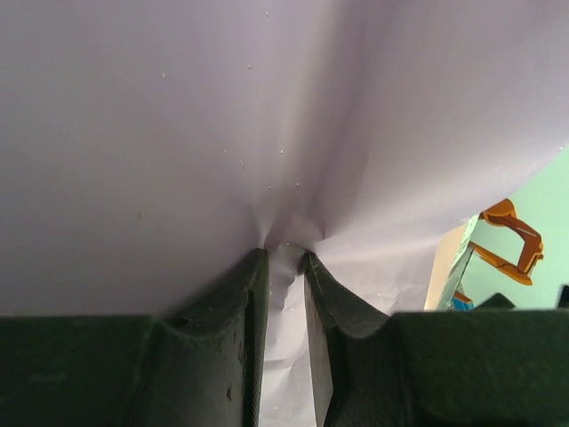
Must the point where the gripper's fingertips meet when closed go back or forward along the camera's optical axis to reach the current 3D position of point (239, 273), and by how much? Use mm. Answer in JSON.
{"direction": "back", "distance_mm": 35}

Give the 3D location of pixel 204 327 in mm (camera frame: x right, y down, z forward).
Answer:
(-15, 23, 70)

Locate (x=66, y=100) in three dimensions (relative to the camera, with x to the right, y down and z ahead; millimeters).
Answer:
(-46, -24, 73)

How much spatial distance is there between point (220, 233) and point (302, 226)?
0.047 metres

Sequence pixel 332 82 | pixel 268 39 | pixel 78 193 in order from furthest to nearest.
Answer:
1. pixel 332 82
2. pixel 268 39
3. pixel 78 193

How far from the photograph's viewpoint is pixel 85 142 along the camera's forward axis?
79 mm

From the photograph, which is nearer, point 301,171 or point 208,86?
point 208,86

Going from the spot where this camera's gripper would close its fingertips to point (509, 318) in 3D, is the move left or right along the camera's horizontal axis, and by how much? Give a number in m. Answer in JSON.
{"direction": "right", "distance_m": 0.021}

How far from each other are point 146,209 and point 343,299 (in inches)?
2.32

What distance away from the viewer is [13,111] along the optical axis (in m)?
0.068

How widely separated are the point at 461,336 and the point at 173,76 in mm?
84

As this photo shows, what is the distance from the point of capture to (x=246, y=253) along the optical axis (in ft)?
0.453

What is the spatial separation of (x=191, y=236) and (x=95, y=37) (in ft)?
0.199

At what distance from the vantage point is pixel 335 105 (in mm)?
139

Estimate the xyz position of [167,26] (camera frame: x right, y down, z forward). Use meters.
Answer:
(-0.027, -0.044, 0.081)

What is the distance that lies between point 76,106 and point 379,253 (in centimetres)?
19.1

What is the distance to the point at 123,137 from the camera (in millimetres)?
84

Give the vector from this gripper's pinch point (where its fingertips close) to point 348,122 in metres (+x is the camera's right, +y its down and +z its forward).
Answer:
(0.028, -0.058, 0.001)

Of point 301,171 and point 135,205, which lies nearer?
point 135,205

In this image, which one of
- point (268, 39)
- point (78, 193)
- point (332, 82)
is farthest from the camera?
point (332, 82)

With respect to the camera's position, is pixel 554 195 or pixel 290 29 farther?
pixel 554 195

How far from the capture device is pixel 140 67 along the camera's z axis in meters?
0.081

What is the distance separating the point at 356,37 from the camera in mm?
129

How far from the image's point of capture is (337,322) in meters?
0.073

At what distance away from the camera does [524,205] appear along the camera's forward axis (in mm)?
559

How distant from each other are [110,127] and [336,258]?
138 millimetres

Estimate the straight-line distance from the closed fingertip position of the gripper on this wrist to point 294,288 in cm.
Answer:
2.5
